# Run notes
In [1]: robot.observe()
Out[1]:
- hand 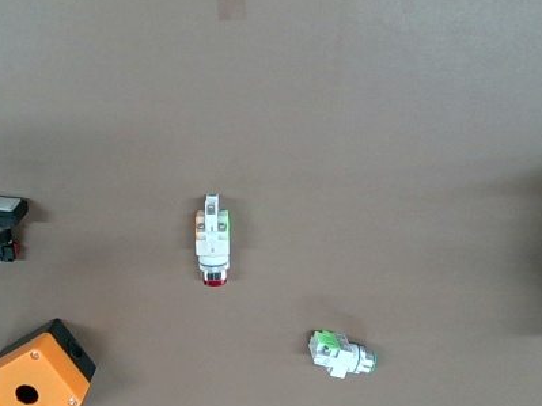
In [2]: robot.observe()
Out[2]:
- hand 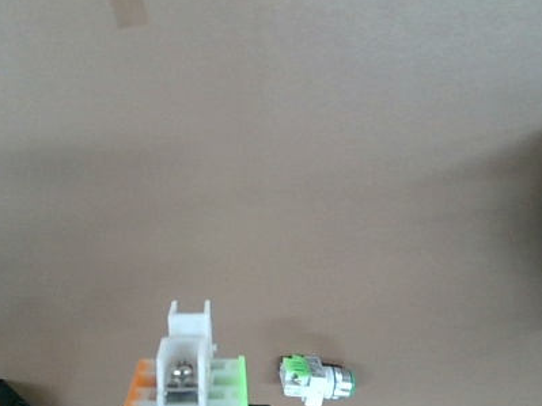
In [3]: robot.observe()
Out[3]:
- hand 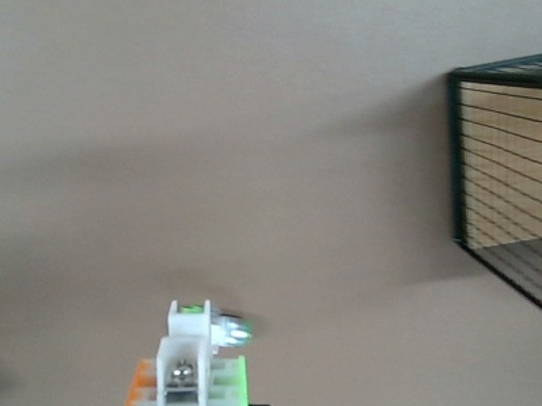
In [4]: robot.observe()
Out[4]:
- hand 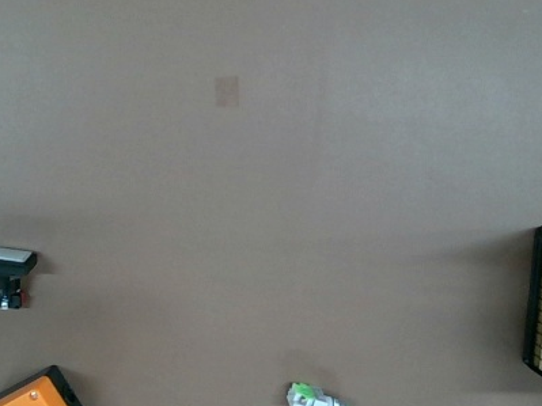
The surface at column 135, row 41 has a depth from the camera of 52.3 centimetres.
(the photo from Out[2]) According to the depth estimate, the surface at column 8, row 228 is 42.3 centimetres from the camera.
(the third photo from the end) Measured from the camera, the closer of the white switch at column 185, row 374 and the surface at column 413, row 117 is the white switch at column 185, row 374.
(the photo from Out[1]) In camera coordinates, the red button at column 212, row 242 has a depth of 47.0 centimetres.
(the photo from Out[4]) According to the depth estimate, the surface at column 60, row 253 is 53.7 centimetres from the camera.
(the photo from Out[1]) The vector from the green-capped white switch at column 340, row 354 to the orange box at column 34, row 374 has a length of 28.8 centimetres.
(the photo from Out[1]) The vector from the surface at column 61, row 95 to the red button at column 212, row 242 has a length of 18.8 centimetres.
